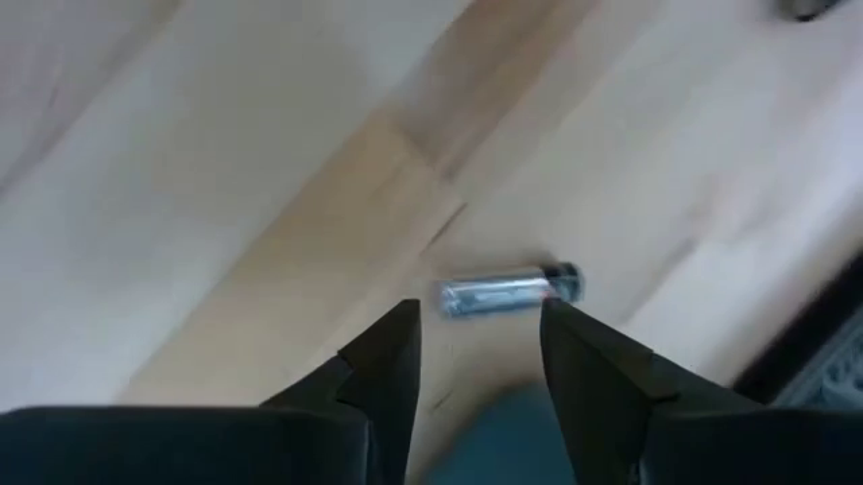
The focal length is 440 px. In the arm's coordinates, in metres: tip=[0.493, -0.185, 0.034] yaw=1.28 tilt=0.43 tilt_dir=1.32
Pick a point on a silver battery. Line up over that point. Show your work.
Silver battery: at (506, 291)
Going straight down, the gripper lands at: (431, 277)
Error right in the image ≈ 0.024 m
Error up in the image ≈ -0.006 m
Image right, in the arm's axes = (cos(yaw), sin(yaw)) = (cos(1.28), sin(1.28)) = (0.287, 0.958)
Image up, in the arm's axes = (-sin(yaw), cos(yaw)) = (-0.958, 0.287)
Move = error right * image right + error up * image up = 0.024 * (0.287, 0.958) + (-0.006) * (-0.958, 0.287) = (0.013, 0.021) m
Goal = tip + move = (0.493, -0.185) + (0.013, 0.021) = (0.506, -0.164) m
Length of the move = sqrt(0.013^2 + 0.021^2) = 0.025 m
Lined up before the move (within 0.02 m)? 0.025 >= 0.02, so no
